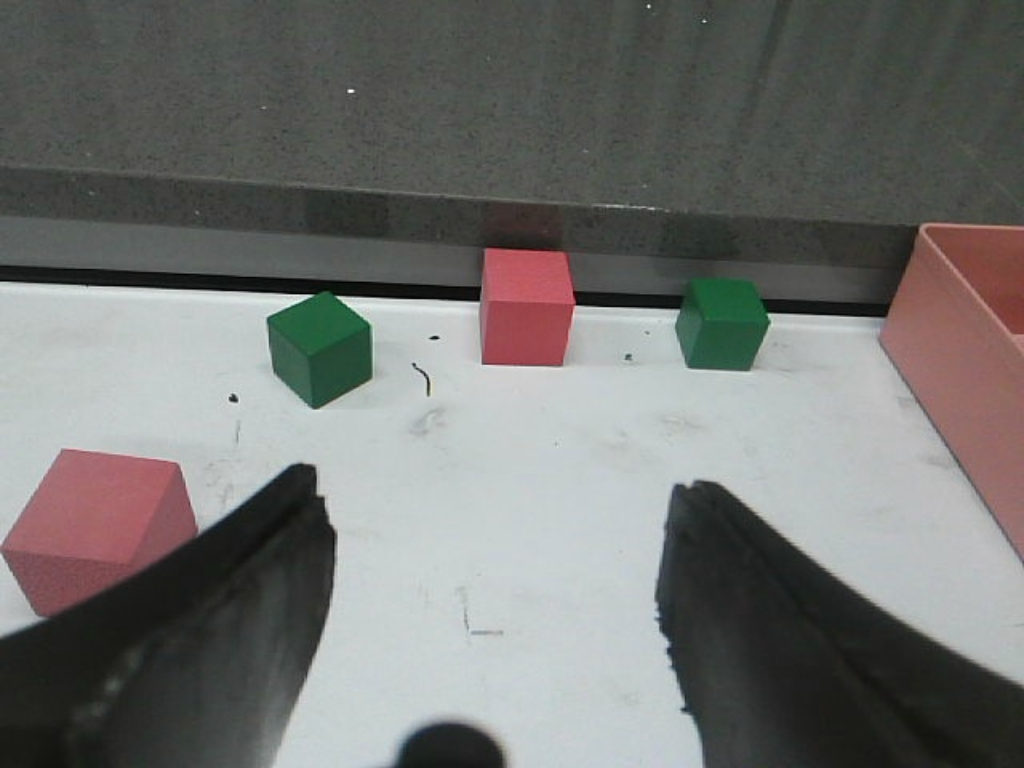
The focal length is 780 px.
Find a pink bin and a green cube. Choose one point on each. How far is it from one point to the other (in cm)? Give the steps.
Pink bin: at (954, 327), depth: about 53.4 cm
Green cube: at (322, 343), depth: about 49.2 cm
Offset in the image plane: about 41.8 cm
Depth offset = 53.4 - 49.2 = 4.2 cm
Straight-line distance = sqrt(offset in the image plane^2 + depth offset^2) = sqrt(41.8^2 + 4.2^2) = 42.0 cm
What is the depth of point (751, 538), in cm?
9.4
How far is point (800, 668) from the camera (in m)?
0.080
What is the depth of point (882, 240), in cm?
59.7
